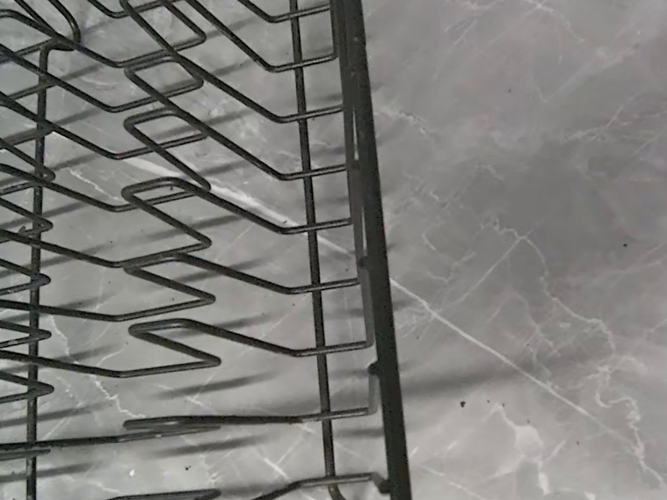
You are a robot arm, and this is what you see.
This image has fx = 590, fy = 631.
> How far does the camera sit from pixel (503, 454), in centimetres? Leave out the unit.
22.8
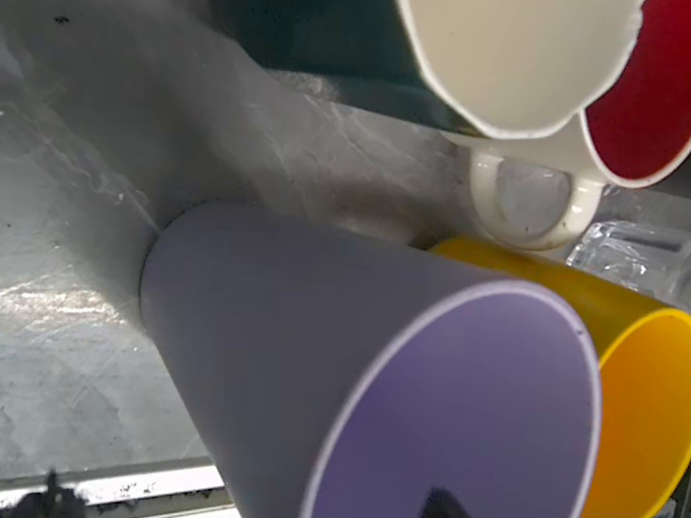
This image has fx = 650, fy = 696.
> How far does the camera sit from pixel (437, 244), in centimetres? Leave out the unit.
31.4
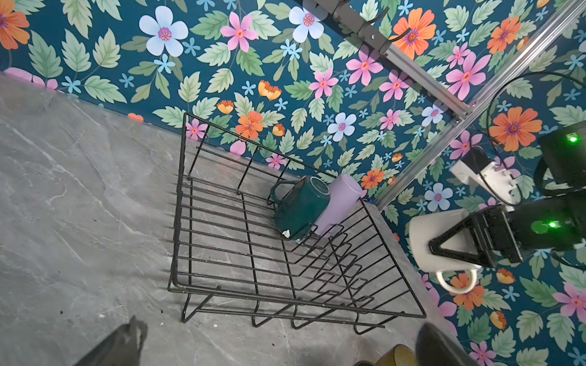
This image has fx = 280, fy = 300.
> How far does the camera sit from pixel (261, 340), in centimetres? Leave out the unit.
42.3
